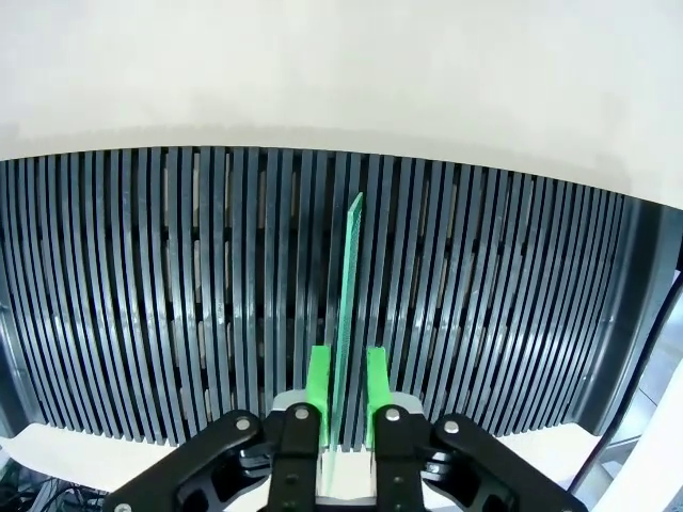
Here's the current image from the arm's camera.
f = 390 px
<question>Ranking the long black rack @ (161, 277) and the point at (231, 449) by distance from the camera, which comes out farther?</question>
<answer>The long black rack @ (161, 277).</answer>
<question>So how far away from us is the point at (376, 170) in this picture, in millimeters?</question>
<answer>177 millimeters.</answer>
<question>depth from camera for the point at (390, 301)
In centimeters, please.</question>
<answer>19.8 centimeters.</answer>
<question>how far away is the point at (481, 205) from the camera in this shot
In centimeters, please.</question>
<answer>19.1 centimeters.</answer>
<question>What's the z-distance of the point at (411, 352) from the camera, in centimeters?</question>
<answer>20.8 centimeters.</answer>
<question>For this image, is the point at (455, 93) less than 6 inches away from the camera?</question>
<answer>No.</answer>
